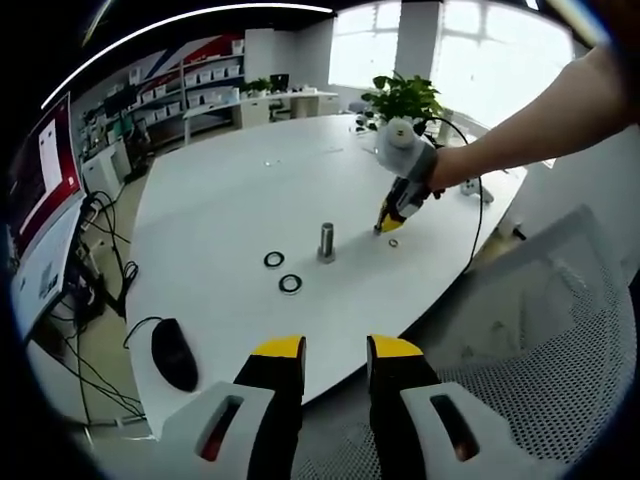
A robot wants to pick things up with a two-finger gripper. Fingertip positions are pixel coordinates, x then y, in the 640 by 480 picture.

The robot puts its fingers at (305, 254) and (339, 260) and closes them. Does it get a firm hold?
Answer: No

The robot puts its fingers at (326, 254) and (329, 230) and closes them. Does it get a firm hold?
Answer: Yes

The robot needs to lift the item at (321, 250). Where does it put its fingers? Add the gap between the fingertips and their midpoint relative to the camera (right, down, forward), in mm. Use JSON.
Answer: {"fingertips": [[316, 240], [337, 240]], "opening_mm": 32, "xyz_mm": [-8, -5, 335]}

